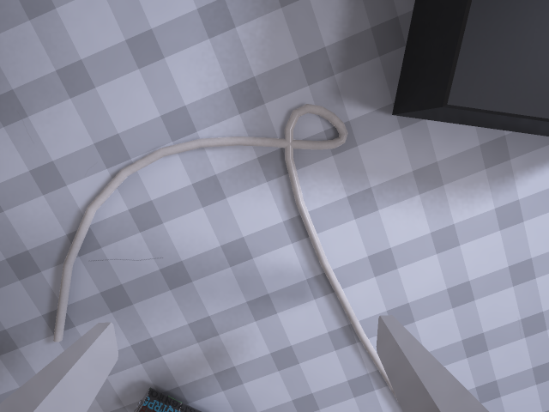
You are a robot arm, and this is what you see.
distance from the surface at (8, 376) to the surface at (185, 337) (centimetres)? 9.2
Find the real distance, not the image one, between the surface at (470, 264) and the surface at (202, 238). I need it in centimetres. 12.8
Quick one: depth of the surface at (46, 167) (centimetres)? 13.3
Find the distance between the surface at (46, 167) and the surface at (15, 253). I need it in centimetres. 4.4
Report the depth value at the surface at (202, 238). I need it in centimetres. 14.2
